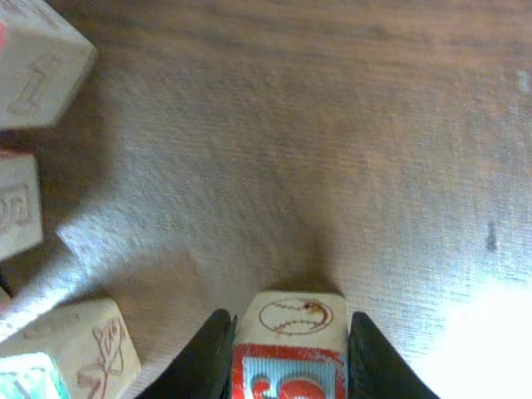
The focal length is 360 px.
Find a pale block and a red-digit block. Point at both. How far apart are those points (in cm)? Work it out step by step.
Pale block: at (67, 358), depth ≈ 10.2 cm
Red-digit block: at (288, 366), depth ≈ 8.0 cm
Gap across the image ≈ 6.4 cm
Depth gap = 10.2 - 8.0 = 2.2 cm
Distance = sqrt(gap across the image^2 + depth gap^2) = sqrt(6.4^2 + 2.2^2) = 6.8 cm
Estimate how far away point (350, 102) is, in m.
0.100
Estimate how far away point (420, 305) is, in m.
0.110
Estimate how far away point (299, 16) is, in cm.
9.7
